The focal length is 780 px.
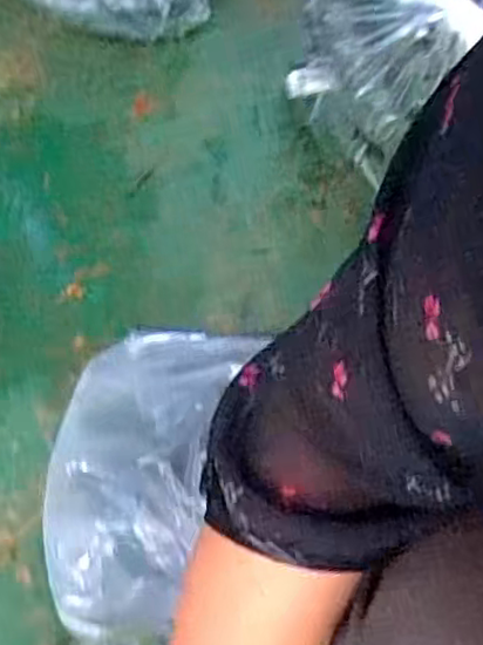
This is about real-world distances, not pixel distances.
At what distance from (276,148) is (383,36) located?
181 millimetres

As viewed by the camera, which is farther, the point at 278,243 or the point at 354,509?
the point at 278,243

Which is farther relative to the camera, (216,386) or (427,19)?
(427,19)

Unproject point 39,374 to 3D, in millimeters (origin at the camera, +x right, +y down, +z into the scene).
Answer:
(-215, 56, 829)

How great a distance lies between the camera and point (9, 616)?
70.8 centimetres

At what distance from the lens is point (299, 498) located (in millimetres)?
317

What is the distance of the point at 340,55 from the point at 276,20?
0.812 ft

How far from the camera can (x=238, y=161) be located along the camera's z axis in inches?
37.23

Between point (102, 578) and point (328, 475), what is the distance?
0.368 m

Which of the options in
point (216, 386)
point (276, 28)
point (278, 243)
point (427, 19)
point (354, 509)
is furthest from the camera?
point (276, 28)

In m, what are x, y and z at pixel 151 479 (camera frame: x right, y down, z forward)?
(-0.074, 0.130, 0.640)

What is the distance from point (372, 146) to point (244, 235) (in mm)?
176

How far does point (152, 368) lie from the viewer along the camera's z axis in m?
0.755

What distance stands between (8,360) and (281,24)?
0.586m

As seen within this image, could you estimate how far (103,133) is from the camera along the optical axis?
0.985 m

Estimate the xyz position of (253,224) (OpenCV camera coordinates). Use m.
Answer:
(0.014, -0.113, 0.915)

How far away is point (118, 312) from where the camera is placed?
34.15 inches

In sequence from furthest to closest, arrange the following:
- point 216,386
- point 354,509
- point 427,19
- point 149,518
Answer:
point 427,19 → point 216,386 → point 149,518 → point 354,509

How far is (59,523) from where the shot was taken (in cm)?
64.6

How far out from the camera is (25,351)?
83.5 centimetres

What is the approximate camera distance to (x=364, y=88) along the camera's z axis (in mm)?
821

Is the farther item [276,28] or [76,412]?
[276,28]

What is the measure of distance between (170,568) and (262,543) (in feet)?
1.032
